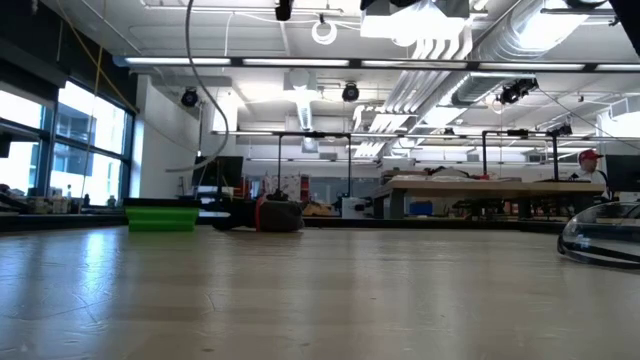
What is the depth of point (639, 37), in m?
0.397
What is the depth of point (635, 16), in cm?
39.2
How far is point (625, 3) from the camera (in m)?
0.398
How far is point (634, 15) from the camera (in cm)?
39.3
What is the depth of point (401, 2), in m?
0.442
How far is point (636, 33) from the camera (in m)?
0.399
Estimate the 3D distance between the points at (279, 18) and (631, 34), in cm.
46.7
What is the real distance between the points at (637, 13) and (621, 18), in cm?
2.1
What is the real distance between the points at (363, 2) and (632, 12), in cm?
32.4
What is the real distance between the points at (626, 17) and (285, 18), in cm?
44.7
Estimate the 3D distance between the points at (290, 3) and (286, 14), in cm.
1.9
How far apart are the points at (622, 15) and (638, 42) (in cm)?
3.9
